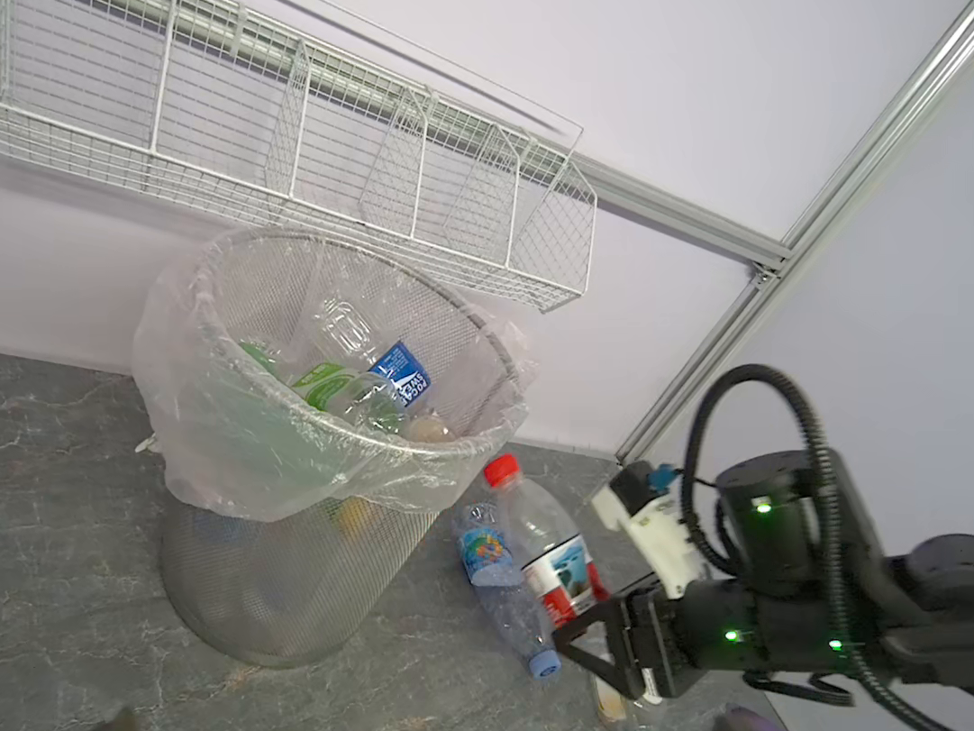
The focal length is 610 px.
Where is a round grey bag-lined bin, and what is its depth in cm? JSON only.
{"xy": [303, 497], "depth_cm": 37.3}
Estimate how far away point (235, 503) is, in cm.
38.8
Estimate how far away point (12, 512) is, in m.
0.542
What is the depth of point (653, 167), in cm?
75.9
